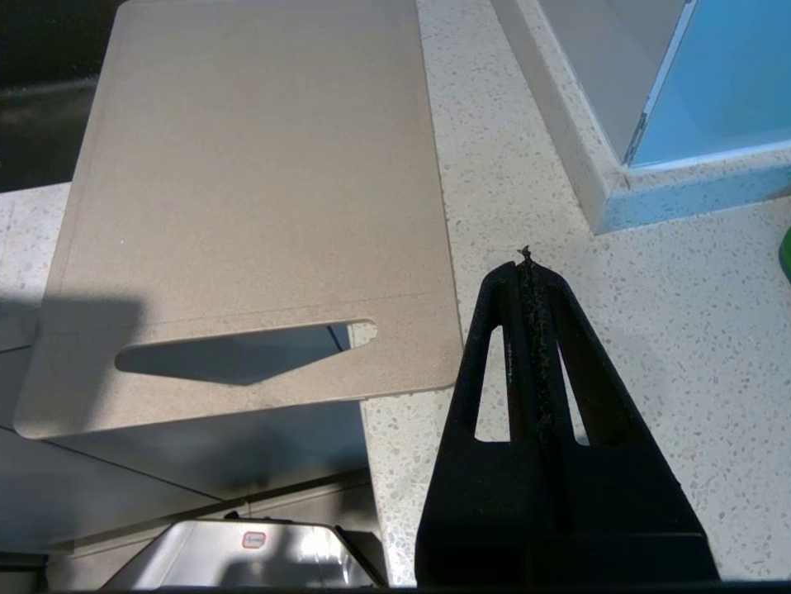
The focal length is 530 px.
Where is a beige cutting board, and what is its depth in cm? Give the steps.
Position in the image: (256, 216)
Edges: (63, 223), (437, 175)
Apparent size = sqrt((437 - 63)^2 + (223 - 175)^2) = 377 px
True size: about 25.9 cm
Depth = focal length * true size / apparent size = 530 * 25.9 / 377 = 36.4 cm
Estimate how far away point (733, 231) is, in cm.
36.8
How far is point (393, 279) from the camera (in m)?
0.34
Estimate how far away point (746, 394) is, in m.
0.31
